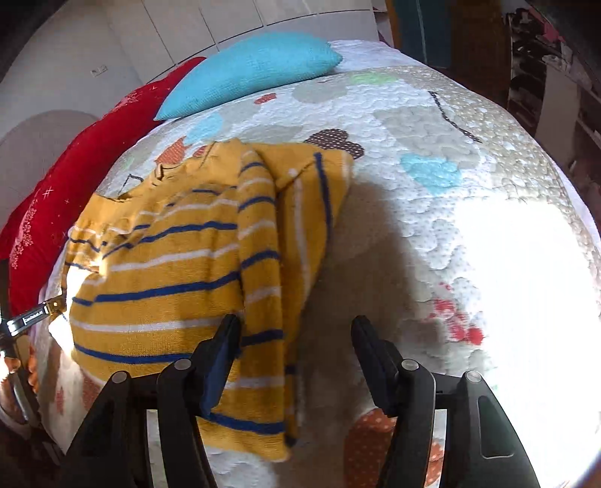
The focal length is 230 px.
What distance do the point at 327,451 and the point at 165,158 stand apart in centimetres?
46.7

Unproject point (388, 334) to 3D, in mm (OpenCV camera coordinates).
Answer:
(50, 41, 114)

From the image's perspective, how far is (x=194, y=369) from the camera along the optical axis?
70mm

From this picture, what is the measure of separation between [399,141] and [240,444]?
267 mm

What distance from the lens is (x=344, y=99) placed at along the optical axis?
260 millimetres

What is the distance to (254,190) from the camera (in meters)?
0.138

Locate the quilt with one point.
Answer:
(507, 263)

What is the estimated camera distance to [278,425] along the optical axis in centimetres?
8.4

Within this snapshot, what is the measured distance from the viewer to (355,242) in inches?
5.90

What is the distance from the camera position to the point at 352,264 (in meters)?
0.142

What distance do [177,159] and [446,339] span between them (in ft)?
1.378

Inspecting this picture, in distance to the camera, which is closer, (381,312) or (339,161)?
(381,312)

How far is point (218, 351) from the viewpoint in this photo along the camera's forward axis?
0.081 metres

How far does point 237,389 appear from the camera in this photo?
9.2 centimetres

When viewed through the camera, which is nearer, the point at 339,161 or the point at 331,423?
the point at 331,423

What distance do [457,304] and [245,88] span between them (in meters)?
0.502

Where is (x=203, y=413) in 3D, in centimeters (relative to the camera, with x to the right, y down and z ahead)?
(-3.1, 5.2, 6.0)

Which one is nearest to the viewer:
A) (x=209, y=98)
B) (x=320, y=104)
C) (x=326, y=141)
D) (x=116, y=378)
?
(x=116, y=378)
